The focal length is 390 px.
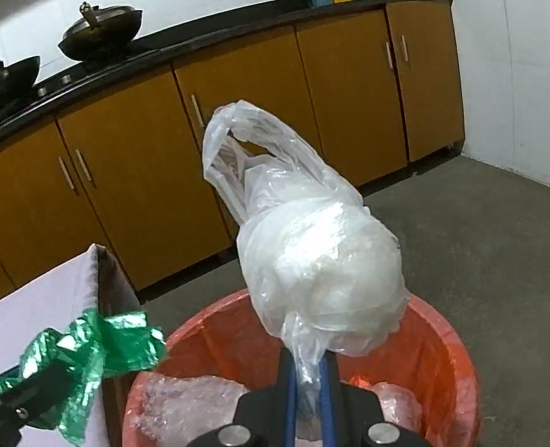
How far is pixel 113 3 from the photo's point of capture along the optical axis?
135.8cm

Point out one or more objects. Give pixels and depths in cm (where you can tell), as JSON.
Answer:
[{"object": "green bag", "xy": [81, 364], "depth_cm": 16.4}, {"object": "clear plastic bag", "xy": [322, 263]}]

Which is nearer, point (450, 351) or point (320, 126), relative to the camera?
point (450, 351)

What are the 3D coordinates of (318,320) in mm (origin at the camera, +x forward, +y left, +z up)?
(110, -13, -28)

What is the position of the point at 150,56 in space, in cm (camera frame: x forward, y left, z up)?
(102.1, 36.4, 48.7)

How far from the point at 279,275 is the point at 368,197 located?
147.4 centimetres

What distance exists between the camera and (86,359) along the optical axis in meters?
0.164

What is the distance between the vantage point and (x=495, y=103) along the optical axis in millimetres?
1362

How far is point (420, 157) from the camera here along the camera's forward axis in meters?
1.548

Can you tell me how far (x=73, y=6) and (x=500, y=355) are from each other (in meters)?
1.901

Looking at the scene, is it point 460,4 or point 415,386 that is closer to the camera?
point 415,386

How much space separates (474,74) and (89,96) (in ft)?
4.714

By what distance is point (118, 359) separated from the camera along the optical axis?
16.7 centimetres

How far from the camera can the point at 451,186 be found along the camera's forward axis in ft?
4.737

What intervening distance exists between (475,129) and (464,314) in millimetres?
1004

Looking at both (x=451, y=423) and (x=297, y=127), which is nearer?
(x=451, y=423)

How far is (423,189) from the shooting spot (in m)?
1.473

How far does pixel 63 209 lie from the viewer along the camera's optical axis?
1.072m
